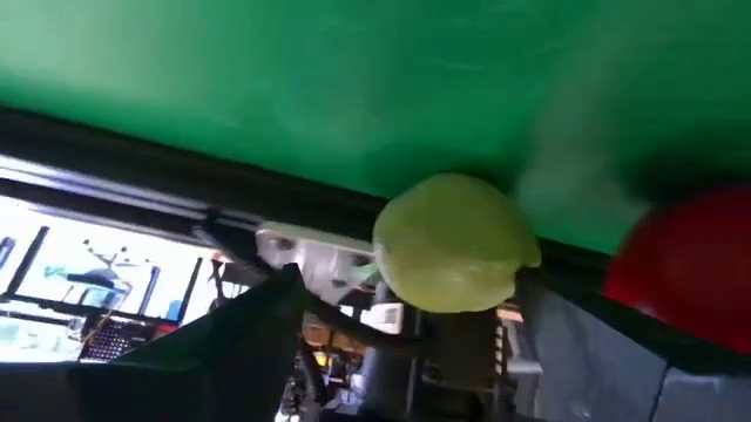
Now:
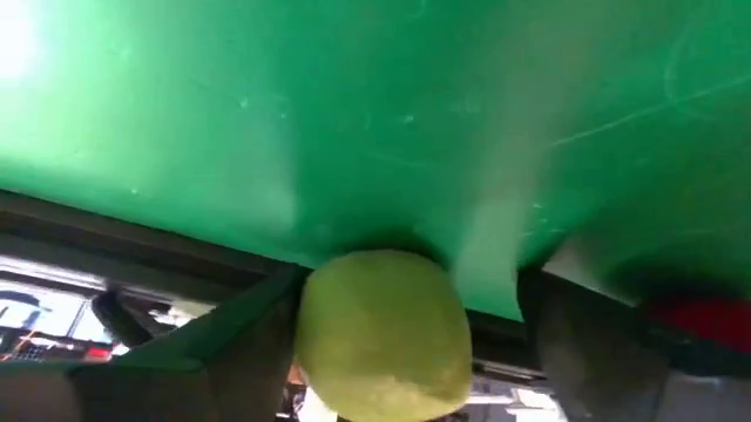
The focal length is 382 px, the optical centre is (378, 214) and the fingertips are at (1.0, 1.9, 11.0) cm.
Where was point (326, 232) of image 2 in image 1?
[400, 158]
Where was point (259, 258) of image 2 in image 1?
[342, 190]
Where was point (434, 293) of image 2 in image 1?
[486, 197]
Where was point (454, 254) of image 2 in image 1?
[517, 174]
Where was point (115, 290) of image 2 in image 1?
[213, 215]
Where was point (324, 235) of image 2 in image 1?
[398, 161]
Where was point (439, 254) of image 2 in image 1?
[496, 174]
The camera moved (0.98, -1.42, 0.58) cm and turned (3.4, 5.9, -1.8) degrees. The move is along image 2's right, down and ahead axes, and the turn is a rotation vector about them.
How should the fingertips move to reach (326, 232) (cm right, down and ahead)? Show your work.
Match in image 1: (400, 158)
Lens distortion: small
Without the rotation = (400, 158) rotated by (-3.4, -5.9, 1.8) degrees = (362, 181)
Parallax in y = 181 - 232 = -51 px
Pixels from centre = 181 - 214 = -33 px
Depth = (focal length * move down - pixels from centre * move ahead) / parallax = (382 * (-1.42) - (-33) * 0.58) / (-51) = (-542.44 - (-19.14)) / (-51) = -523.3 / (-51) = 10.3 cm
Right of the camera = (x - centre x) * depth / focal length = (326 - 378) * 10.3 / 382 = -1.4 cm
Down from the camera = (y - centre y) * depth / focal length = (232 - 214) * 10.3 / 382 = 0.5 cm
Offset = (right, down, depth) - fingertips = (-1.4, 0.5, 10.3) - (1.0, 1.9, 11.0) = (-2.4, -1.4, -0.7) cm
Between the fingers? maybe
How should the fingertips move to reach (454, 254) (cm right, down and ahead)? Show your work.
Match in image 1: (517, 174)
Lens distortion: small
Without the rotation = (517, 174) rotated by (-3.4, -5.9, 1.8) degrees = (474, 201)
Parallax in y = 201 - 254 = -53 px
Pixels from centre = 201 - 214 = -13 px
Depth = (focal length * move down - pixels from centre * move ahead) / parallax = (382 * (-1.42) - (-13) * 0.58) / (-53) = (-542.44 - (-7.54)) / (-53) = -534.9 / (-53) = 10.1 cm
Right of the camera = (x - centre x) * depth / focal length = (454 - 378) * 10.1 / 382 = 2.0 cm
Down from the camera = (y - centre y) * depth / focal length = (254 - 214) * 10.1 / 382 = 1.1 cm
Offset = (right, down, depth) - fingertips = (2.0, 1.1, 10.1) - (1.0, 1.9, 11.0) = (1.0, -0.8, -0.9) cm
Between the fingers? maybe
